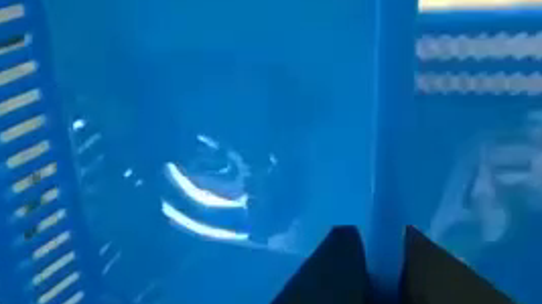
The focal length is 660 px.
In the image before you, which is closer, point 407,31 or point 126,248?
point 407,31

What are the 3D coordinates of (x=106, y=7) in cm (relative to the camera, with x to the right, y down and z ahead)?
(-4.5, -4.0, 18.5)

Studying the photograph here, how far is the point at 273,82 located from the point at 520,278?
0.137 m

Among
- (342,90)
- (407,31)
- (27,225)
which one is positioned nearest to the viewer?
(407,31)

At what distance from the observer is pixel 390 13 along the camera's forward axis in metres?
0.072

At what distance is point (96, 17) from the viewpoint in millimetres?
187

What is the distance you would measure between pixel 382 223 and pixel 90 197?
144 millimetres

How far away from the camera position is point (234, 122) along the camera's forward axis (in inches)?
7.27

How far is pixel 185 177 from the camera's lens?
19.6 cm

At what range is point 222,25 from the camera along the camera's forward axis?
175 millimetres

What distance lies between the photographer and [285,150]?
181 millimetres

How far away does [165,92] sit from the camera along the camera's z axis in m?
0.189

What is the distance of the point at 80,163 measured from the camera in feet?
0.675

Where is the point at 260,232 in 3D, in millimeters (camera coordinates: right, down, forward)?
(-3, 23, 192)

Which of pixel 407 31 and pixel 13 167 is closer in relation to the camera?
pixel 407 31

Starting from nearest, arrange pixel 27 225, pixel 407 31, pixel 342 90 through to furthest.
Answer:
pixel 407 31 → pixel 342 90 → pixel 27 225

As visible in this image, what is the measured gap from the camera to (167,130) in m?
0.193

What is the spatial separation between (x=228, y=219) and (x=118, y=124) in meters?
0.043

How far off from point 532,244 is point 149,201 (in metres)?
0.146

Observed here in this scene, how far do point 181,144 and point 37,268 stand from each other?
57 mm

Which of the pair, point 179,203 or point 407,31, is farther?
point 179,203

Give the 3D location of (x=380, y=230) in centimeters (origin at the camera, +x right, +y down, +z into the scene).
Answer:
(1.4, 1.0, 8.3)

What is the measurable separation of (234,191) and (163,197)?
24 mm
